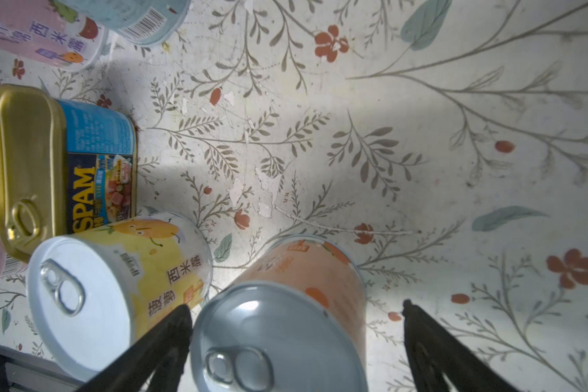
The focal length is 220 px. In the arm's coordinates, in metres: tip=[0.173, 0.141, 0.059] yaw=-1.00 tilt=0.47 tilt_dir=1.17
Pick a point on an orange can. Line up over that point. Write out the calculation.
Orange can: pixel (303, 272)
Where the gripper would land: (296, 318)
Gap right in the image: about 0.002 m
Gap up in the image: about 0.018 m
Image right, in the arm's axes = (cos(yaw), sin(yaw)) = (cos(-1.00), sin(-1.00)) = (0.540, -0.841)
Image up, in the arm's axes = (-sin(yaw), cos(yaw)) = (0.841, 0.540)
Move = gap right * image right + gap up * image up = 0.002 * (0.540, -0.841) + 0.018 * (0.841, 0.540) = (0.016, 0.008) m
New position = tip + move = (0.173, 0.141) + (0.016, 0.008) = (0.189, 0.149) m
Distance to move = sqrt(0.016^2 + 0.008^2) = 0.018 m
Already lined up (within 0.02 m)? 0.018 < 0.02, so yes
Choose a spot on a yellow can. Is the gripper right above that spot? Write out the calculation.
Yellow can: pixel (132, 272)
Where the gripper would land: (296, 318)
Gap right in the image: about -0.088 m
Gap up in the image: about 0.010 m
Image right, in the arm's axes = (cos(yaw), sin(yaw)) = (cos(-1.00), sin(-1.00)) = (0.540, -0.841)
Image up, in the arm's axes = (-sin(yaw), cos(yaw)) = (0.841, 0.540)
Move = gap right * image right + gap up * image up = -0.088 * (0.540, -0.841) + 0.010 * (0.841, 0.540) = (-0.039, 0.079) m
New position = tip + move = (0.173, 0.141) + (-0.039, 0.079) = (0.134, 0.220) m
Distance to move = sqrt((-0.039)^2 + 0.079^2) = 0.088 m
Lined up (within 0.02 m)? 0.088 >= 0.02, so no
